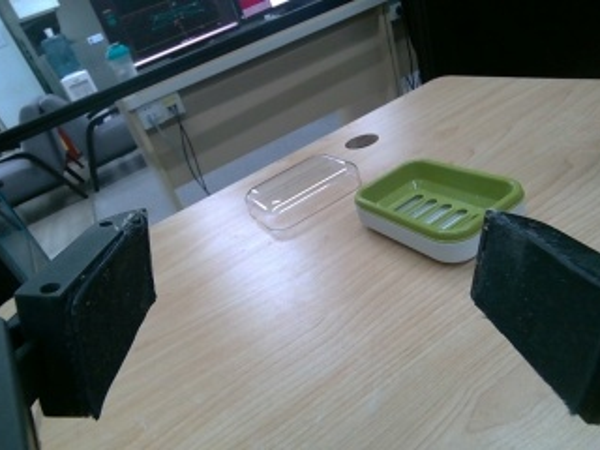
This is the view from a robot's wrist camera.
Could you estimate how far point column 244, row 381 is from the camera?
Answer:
11.9 inches
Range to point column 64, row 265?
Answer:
2.7 inches
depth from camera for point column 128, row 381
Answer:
13.2 inches
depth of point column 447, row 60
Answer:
45.9 inches
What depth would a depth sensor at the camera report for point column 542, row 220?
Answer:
13.9 inches
